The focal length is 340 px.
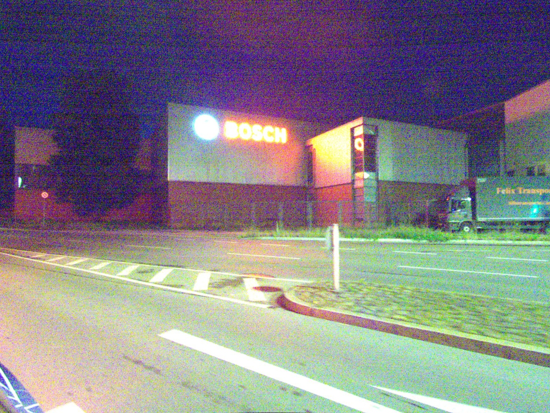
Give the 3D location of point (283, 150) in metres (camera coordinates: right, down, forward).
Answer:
(0.91, -6.02, 37.74)

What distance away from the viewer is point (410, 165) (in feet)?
105

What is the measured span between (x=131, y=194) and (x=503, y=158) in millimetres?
37455

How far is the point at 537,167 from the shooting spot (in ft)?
91.6

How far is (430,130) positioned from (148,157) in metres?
35.1

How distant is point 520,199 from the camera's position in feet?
73.1

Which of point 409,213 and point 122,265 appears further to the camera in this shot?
point 409,213

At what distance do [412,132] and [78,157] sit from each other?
33.4 meters

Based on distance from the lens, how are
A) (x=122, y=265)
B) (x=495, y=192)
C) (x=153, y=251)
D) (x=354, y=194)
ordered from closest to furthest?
1. (x=122, y=265)
2. (x=153, y=251)
3. (x=495, y=192)
4. (x=354, y=194)

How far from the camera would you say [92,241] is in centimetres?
1824

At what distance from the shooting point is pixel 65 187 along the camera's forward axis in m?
39.8

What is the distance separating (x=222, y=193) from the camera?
3454cm

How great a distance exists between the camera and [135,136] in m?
38.0

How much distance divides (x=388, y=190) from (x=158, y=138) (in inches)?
992

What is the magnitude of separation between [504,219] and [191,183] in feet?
84.2

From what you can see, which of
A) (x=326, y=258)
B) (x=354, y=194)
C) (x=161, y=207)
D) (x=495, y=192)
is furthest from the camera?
(x=161, y=207)

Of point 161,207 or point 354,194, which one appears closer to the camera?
point 354,194

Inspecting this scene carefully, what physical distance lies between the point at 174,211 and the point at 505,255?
27234 millimetres

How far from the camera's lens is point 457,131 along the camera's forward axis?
37413 millimetres

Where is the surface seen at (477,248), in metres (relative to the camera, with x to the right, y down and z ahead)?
(8.21, 1.66, 13.91)

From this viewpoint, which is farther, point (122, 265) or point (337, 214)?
point (337, 214)

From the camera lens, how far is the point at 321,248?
47.4 feet

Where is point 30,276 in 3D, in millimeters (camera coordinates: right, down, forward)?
(-5821, 1628, 8196)
